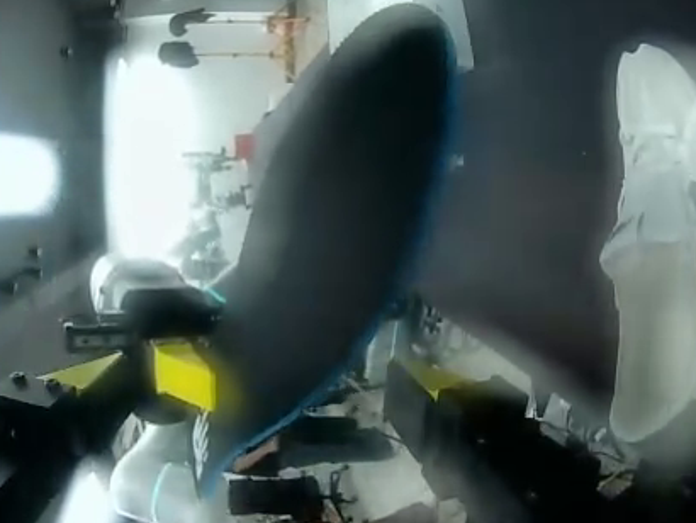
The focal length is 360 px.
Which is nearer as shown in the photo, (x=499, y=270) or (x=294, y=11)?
(x=499, y=270)

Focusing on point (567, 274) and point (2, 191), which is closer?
point (567, 274)

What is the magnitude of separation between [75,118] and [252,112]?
2541 mm

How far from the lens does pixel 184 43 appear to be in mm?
3649

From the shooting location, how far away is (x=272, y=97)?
445.2 cm

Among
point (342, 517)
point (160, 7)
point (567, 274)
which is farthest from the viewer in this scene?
point (160, 7)

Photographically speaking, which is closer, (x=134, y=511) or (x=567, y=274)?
(x=567, y=274)

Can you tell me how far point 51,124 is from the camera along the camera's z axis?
2.946m

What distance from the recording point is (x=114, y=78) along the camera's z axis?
3.635m

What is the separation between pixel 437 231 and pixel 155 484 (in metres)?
0.624

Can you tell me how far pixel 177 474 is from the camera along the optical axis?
44.6 centimetres

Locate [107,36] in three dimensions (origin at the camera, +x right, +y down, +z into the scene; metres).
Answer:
(-3.195, -3.194, 3.444)

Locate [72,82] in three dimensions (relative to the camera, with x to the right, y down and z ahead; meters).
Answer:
(-3.616, -2.451, 3.330)

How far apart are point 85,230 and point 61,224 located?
1.899 ft

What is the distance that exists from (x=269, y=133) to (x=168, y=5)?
3480 millimetres

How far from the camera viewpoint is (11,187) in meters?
2.270

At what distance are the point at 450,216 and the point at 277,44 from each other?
482.4 centimetres

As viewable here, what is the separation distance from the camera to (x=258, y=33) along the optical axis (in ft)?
13.609

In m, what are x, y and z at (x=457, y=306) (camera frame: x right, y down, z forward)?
(0.180, 0.073, 0.562)

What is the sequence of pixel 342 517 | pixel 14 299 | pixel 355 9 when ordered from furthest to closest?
1. pixel 342 517
2. pixel 14 299
3. pixel 355 9

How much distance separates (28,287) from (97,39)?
3.603 metres

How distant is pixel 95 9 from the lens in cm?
322.7

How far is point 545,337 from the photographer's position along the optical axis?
1.259 feet
